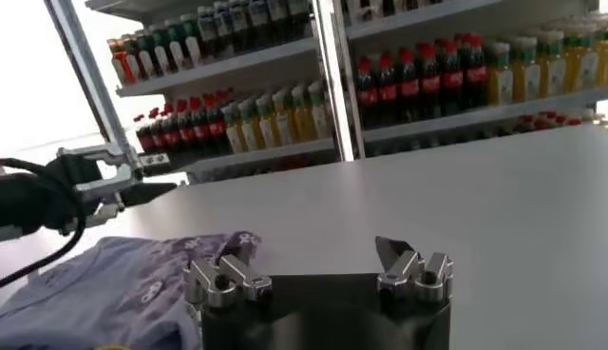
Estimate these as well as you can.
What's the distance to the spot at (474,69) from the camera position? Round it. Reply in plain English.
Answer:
That's 102 cm.
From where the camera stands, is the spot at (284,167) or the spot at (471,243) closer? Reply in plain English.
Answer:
The spot at (471,243).
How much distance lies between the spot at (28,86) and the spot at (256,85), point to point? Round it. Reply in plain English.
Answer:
184 cm
